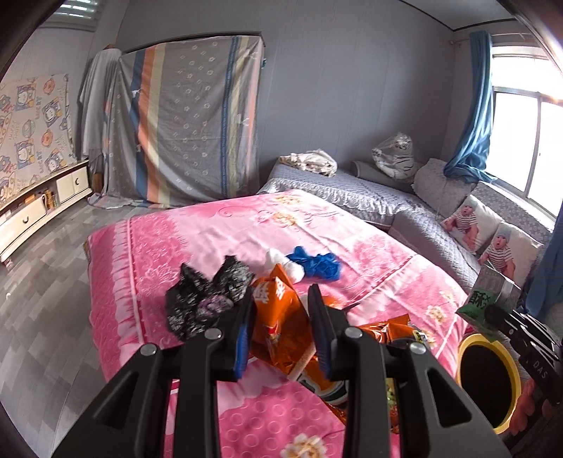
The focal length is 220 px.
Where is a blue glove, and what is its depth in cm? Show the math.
Pixel: (317, 264)
Edge pixels: (287, 258), (341, 269)
Span in the image = √((341 - 287)² + (269 - 258)²) = 55 px
True span ≈ 10.5 cm
Distance from the camera = focal length · true span / span in the image = 220 · 10.5 / 55 = 42.0 cm
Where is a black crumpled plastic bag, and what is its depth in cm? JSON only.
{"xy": [204, 299], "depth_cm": 25.7}
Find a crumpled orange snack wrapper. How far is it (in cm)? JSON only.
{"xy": [278, 317], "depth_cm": 10.5}
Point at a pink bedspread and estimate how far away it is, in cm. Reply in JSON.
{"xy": [369, 253], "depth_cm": 50.8}
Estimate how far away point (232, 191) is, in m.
1.857
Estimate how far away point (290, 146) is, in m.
2.128
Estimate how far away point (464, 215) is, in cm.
111.2
